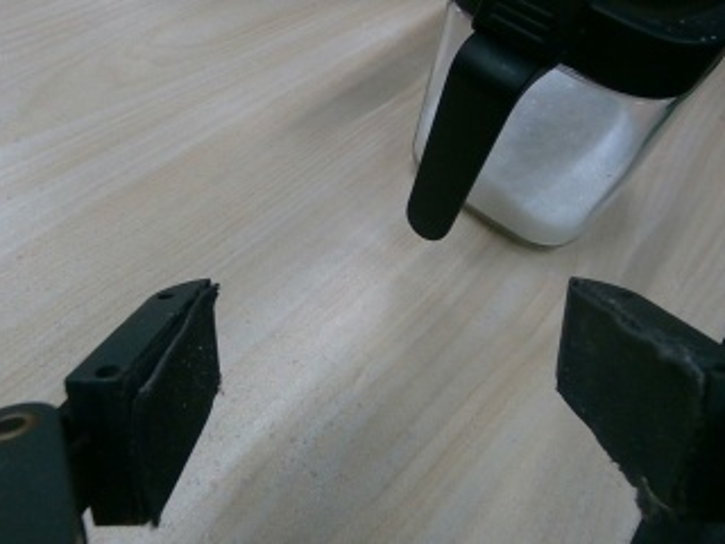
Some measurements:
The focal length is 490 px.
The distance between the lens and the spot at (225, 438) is 5.2 inches.
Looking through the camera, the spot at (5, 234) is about 6.3 inches away.
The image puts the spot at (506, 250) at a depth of 7.1 inches.
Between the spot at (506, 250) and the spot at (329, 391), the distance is 3.3 inches.
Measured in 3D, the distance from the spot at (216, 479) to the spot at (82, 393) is 2.9 inches.
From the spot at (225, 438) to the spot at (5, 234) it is 4.1 inches.
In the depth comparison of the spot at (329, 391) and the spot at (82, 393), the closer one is the spot at (82, 393).
